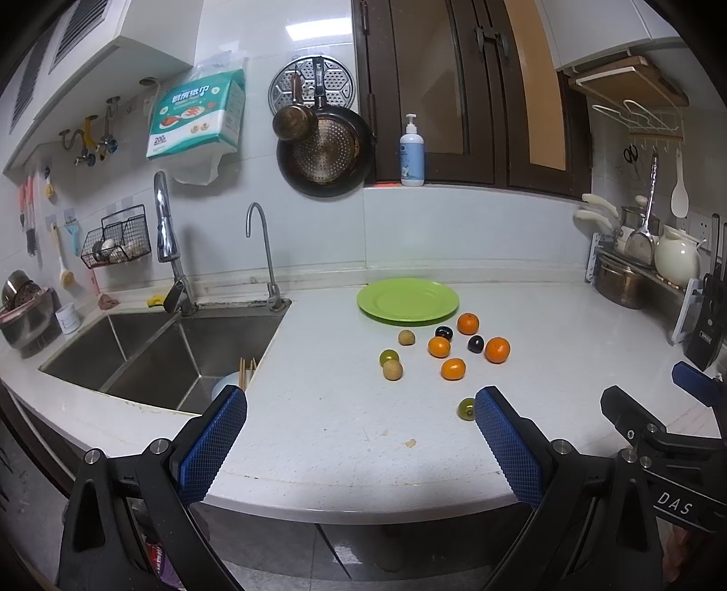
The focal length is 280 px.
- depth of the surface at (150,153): 17.8 in
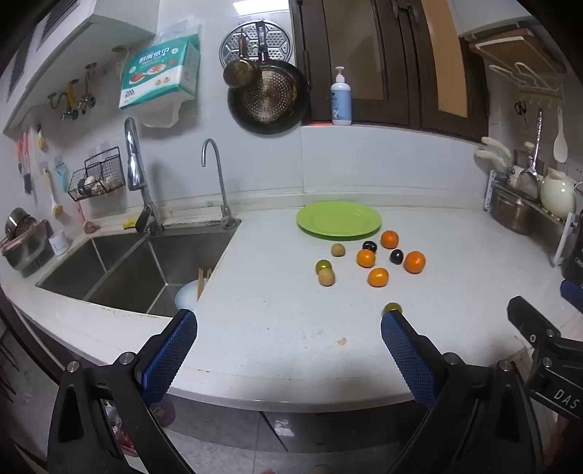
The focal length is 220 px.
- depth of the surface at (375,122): 23.5 in
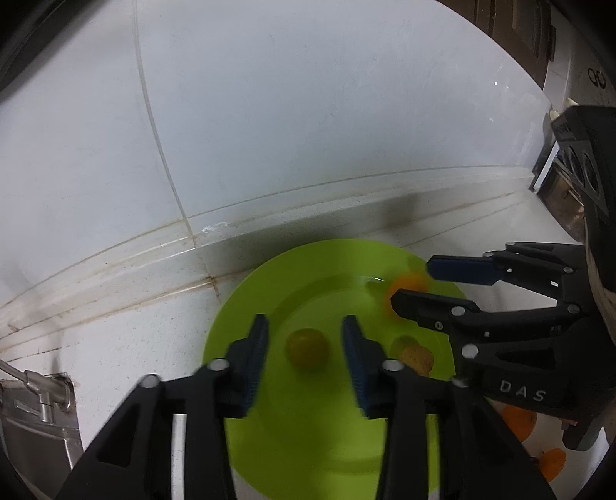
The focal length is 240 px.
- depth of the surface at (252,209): 7.1 in
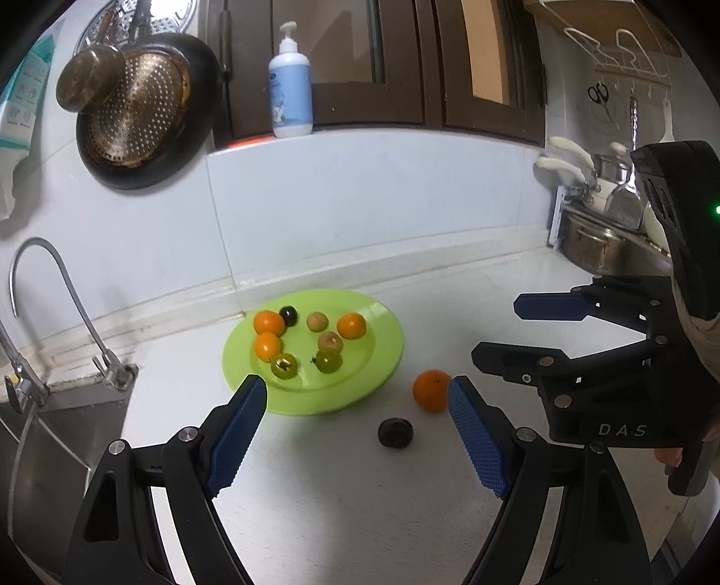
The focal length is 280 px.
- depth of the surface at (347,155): 13.8 in
